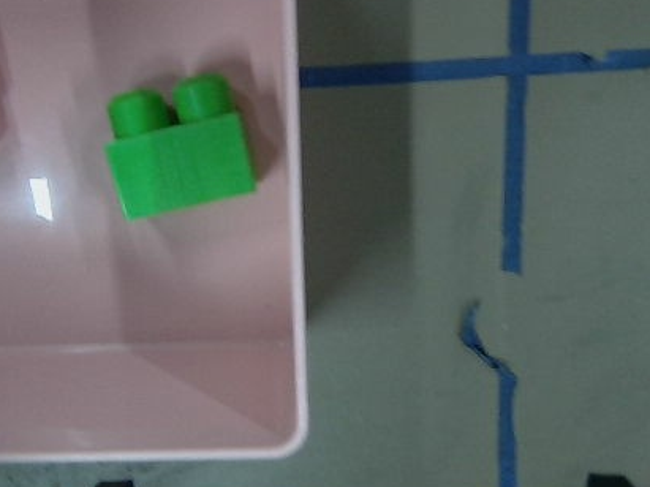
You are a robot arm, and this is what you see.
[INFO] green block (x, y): (x=181, y=157)
